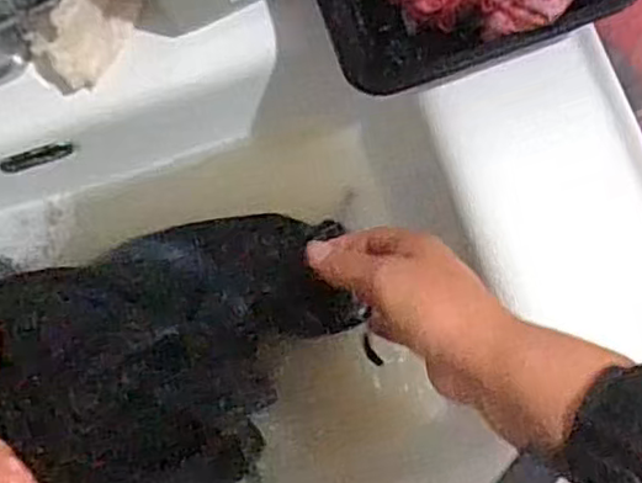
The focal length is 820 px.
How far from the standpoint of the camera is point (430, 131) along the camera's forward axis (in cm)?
55.7

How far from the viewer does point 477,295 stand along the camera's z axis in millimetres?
390

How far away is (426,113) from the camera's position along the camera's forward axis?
0.554 m

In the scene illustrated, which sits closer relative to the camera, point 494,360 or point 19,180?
point 494,360

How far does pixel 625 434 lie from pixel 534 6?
0.876ft

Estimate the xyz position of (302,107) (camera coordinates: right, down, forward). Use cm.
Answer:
(-1.3, -10.5, 65.0)

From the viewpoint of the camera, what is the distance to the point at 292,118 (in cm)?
65.4

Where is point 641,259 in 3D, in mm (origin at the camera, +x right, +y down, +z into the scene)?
(208, 11, 512)

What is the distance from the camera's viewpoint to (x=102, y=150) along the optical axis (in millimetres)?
648

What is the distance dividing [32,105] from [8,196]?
0.075 metres

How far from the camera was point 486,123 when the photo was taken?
0.554 m

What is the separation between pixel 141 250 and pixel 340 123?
182 mm

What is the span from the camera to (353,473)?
60.3 cm

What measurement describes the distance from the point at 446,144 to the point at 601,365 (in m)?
0.243

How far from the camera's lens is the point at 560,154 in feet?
1.767

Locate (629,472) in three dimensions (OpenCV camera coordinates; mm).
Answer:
(126, 94, 321)

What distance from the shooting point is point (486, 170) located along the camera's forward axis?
54.9 centimetres

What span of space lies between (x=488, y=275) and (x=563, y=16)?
17.2 cm

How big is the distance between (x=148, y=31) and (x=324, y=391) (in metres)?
0.287

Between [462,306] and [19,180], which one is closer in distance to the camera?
[462,306]

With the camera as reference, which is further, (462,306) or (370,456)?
(370,456)
